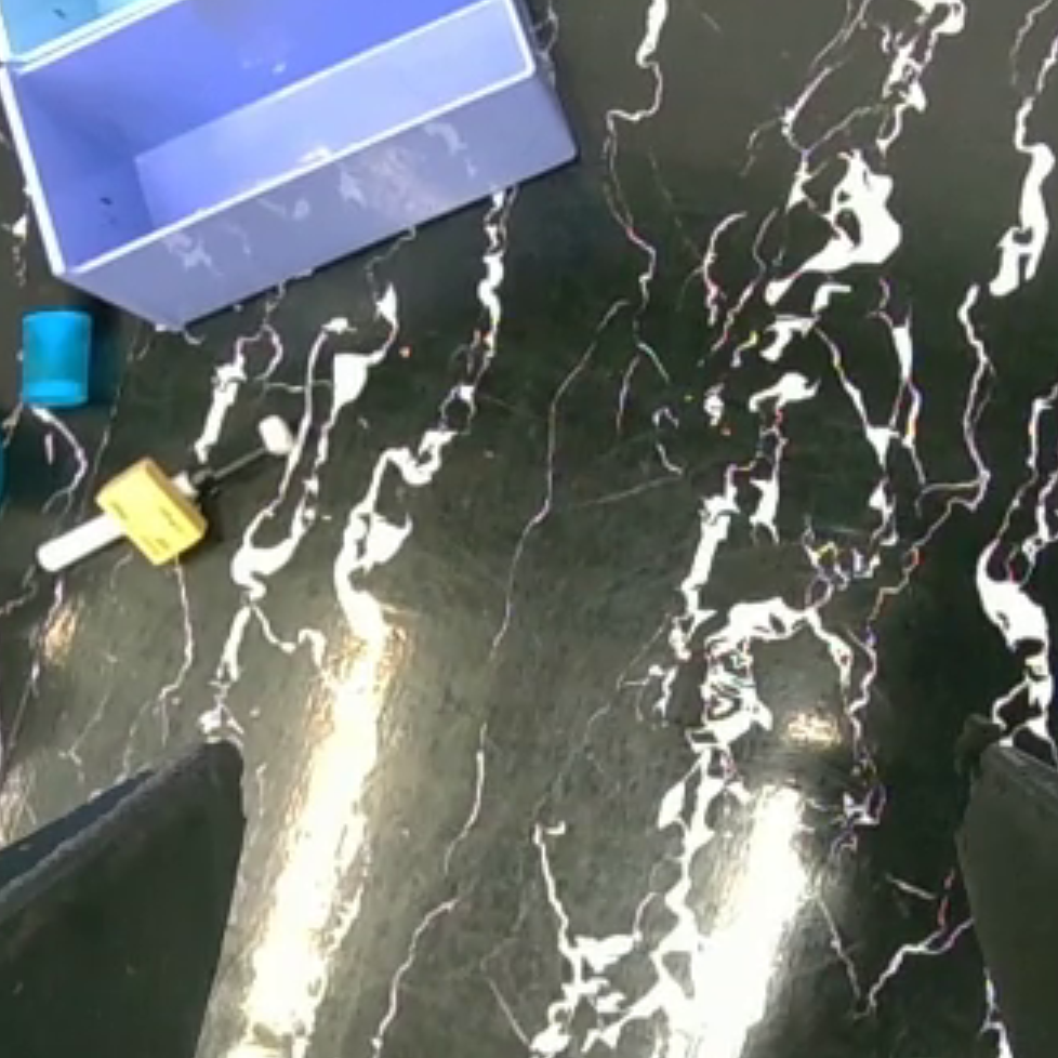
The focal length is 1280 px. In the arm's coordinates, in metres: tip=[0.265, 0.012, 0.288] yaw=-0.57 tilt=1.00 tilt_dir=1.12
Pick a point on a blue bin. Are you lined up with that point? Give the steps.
Blue bin: at (345, 89)
Where the gripper would land if lowered straight down: (763, 762)
Gap right in the image ≈ -0.146 m
Gap up in the image ≈ 0.248 m
Image right, in the arm's axes = (cos(yaw), sin(yaw)) = (cos(-0.57), sin(-0.57)) = (0.842, -0.540)
Image up, in the arm's axes = (-sin(yaw), cos(yaw)) = (0.540, 0.842)
Move = gap right · image right + gap up · image up = -0.146 · (0.842, -0.540) + 0.248 · (0.540, 0.842) = (0.011, 0.288) m
Goal = tip + move = (0.265, 0.012) + (0.011, 0.288) = (0.276, 0.300) m
Distance to move = √(0.011² + 0.288²) = 0.288 m
Lined up (within 0.02 m)? 0.288 ≥ 0.02, so no
